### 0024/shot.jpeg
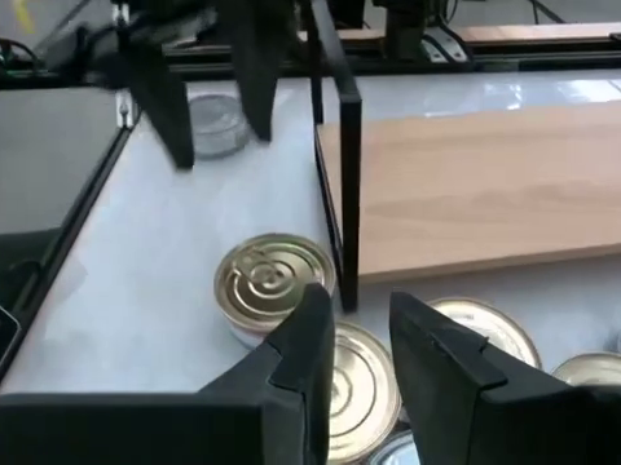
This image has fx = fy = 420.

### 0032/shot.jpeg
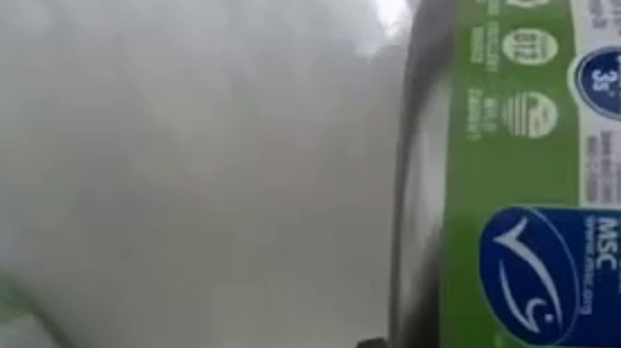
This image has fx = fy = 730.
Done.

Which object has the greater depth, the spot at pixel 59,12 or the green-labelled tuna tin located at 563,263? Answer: the spot at pixel 59,12
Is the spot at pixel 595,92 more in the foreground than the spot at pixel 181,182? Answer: yes
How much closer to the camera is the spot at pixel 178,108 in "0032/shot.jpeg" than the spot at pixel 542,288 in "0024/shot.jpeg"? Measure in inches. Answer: 6.8 in
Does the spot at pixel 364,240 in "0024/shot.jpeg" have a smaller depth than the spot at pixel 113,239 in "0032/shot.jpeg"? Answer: no
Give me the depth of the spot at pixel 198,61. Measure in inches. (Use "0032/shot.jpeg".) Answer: roughly 6.0 in
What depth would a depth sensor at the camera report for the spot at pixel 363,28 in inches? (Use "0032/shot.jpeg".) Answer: roughly 6.0 in
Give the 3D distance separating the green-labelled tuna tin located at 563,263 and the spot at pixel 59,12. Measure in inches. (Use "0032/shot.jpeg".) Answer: roughly 4.7 in
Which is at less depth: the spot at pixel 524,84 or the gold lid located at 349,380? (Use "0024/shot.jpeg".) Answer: the gold lid located at 349,380
